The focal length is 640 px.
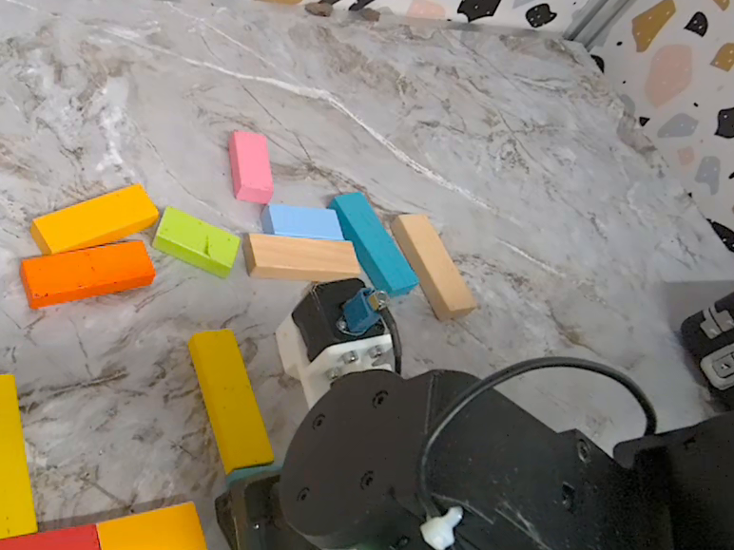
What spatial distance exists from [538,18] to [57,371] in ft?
2.463

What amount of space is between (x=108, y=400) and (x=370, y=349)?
0.166 meters

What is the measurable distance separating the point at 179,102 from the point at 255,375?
244 mm

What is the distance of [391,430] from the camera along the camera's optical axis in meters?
0.208

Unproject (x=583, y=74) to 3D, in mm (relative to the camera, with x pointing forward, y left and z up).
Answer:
(881, -222, 209)

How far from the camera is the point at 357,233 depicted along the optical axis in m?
0.536

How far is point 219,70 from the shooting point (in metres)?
0.584

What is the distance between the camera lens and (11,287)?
1.209ft

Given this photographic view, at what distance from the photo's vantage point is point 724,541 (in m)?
0.209

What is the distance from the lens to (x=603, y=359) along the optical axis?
620mm

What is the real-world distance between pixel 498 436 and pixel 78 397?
0.257 metres

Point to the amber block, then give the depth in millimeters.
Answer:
[152, 540], 325 millimeters

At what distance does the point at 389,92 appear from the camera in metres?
0.686

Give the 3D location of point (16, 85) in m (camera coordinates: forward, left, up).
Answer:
(0.459, 0.270, 0.144)

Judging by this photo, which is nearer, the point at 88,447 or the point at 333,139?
the point at 88,447

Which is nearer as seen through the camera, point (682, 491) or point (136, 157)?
point (682, 491)

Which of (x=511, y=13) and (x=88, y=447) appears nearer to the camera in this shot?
(x=88, y=447)

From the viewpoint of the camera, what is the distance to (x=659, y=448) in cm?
24.2
